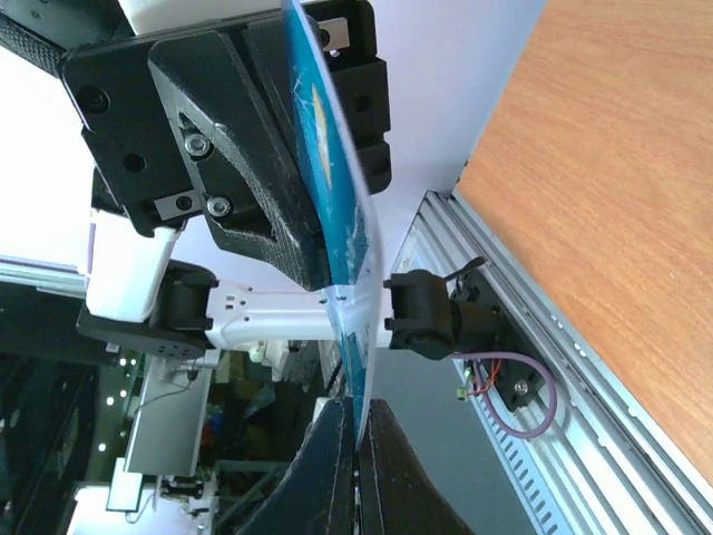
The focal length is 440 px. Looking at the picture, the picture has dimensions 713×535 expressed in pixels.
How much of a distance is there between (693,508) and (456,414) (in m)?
0.297

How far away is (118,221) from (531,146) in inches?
18.44

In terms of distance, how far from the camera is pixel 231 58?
10.9cm

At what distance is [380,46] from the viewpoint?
24.51 inches

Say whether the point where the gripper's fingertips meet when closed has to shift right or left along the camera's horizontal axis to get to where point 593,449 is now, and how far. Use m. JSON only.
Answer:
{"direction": "right", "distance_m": 0.213}

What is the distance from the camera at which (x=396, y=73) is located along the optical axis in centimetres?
64.6

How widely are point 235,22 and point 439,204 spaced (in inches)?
25.27

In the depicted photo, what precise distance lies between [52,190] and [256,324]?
41.4cm

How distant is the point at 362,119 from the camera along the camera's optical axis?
6.80 inches

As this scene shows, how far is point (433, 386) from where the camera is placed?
0.650 meters

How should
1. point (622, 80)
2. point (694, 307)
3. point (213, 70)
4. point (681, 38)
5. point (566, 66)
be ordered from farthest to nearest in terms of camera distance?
point (566, 66), point (622, 80), point (681, 38), point (694, 307), point (213, 70)

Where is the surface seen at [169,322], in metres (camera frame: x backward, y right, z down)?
(-0.437, -0.184, 0.058)

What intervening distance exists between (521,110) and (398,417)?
1.675 feet

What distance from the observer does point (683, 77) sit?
37.0 cm

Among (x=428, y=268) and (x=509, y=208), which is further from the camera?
(x=428, y=268)

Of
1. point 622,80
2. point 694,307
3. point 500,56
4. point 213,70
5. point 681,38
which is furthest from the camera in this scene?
point 500,56

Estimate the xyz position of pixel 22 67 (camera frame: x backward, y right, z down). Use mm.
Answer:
(-525, -400, -238)

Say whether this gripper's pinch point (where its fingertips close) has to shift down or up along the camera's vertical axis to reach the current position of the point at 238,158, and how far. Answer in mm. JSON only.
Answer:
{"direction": "up", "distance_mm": 58}

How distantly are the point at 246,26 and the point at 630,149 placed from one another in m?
0.411

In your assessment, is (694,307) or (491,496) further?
(491,496)

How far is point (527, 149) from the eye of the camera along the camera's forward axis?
1.797 feet

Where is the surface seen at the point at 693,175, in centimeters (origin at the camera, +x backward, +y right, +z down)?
(-34.8, 27.3, -7.1)

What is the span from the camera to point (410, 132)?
70.6 cm

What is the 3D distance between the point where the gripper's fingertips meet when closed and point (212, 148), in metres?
0.089

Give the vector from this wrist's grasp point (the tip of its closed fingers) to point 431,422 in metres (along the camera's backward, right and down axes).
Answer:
(-0.544, 0.114, 0.198)

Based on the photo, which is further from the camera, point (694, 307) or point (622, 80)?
point (622, 80)

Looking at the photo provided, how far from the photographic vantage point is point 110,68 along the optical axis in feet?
0.405
